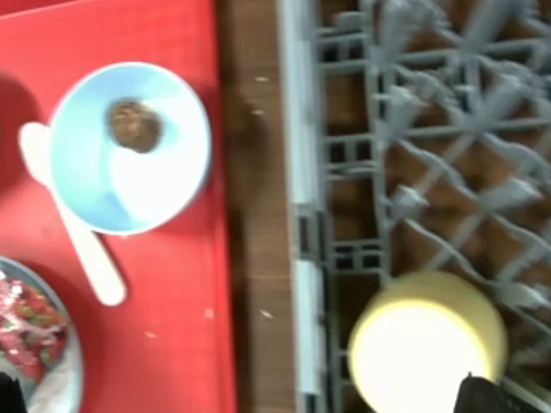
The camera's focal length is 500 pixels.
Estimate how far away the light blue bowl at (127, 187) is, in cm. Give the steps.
Real size ≈ 12.2 cm
Opposite edges: (130, 62), (130, 234)
Size in the image = 234 - 62 = 172 px
Distance = focal length · real size / size in the image = 500 · 12.2 / 172 = 35.5 cm
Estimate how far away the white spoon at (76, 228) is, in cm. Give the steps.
Real size ≈ 16.2 cm
Opposite edges: (25, 124), (114, 304)
Size in the image = √((114 - 25)² + (304 - 124)²) = 201 px
Distance = focal length · real size / size in the image = 500 · 16.2 / 201 = 40.3 cm
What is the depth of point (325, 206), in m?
0.33
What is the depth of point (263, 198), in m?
0.36
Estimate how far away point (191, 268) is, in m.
0.37
